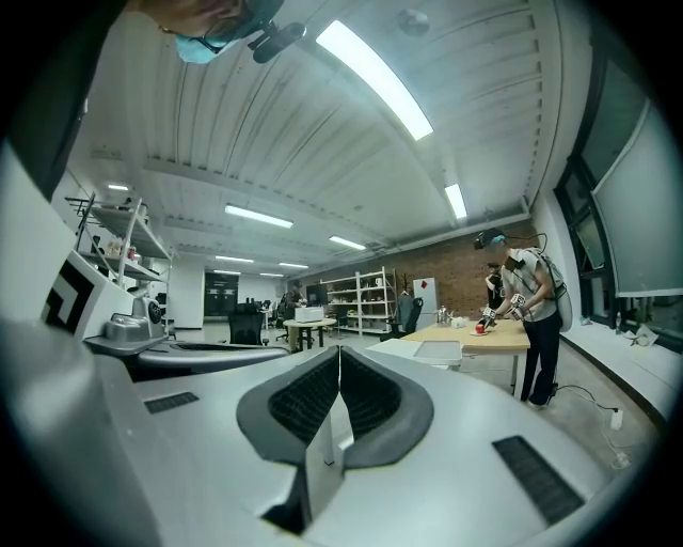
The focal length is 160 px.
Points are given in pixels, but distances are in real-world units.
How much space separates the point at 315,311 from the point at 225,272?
18.101ft

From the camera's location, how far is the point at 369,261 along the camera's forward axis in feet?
17.98

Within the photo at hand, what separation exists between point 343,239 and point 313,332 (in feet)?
10.81

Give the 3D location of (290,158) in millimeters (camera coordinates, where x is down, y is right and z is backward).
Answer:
(-1393, -658, -1751)

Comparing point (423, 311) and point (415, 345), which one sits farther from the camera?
point (423, 311)

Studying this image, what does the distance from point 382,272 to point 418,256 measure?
3.724 ft

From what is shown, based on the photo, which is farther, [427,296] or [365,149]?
[427,296]

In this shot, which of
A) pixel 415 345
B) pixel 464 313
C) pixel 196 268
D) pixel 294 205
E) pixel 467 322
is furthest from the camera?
pixel 196 268

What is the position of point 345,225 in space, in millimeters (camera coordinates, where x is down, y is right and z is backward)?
(-951, 45, -3464)

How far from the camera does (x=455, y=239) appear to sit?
3.63 m

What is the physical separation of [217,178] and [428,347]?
3.02 meters

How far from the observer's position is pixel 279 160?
1.75 metres

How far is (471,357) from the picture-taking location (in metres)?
2.04

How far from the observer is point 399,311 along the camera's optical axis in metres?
3.98

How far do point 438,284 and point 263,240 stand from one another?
4689 millimetres

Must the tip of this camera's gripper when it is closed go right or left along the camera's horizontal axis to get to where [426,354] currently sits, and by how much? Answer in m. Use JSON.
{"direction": "right", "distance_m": 0.495}

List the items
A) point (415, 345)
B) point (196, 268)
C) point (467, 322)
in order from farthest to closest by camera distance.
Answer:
point (196, 268)
point (467, 322)
point (415, 345)

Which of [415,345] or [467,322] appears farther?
[467,322]

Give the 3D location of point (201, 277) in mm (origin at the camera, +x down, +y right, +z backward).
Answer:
(301, -5454, -5037)

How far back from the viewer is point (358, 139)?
5.039ft

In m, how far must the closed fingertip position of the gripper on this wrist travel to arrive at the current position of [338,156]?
2.23

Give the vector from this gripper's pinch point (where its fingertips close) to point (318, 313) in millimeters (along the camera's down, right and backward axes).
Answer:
(750, -441, -2755)

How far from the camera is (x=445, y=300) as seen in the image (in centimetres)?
366.0

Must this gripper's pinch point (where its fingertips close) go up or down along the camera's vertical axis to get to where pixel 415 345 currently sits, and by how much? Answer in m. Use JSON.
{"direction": "down", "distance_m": 0.505}

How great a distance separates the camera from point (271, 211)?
287.5 centimetres

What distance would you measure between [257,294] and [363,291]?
4.27m

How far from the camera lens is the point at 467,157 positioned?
161.5 centimetres
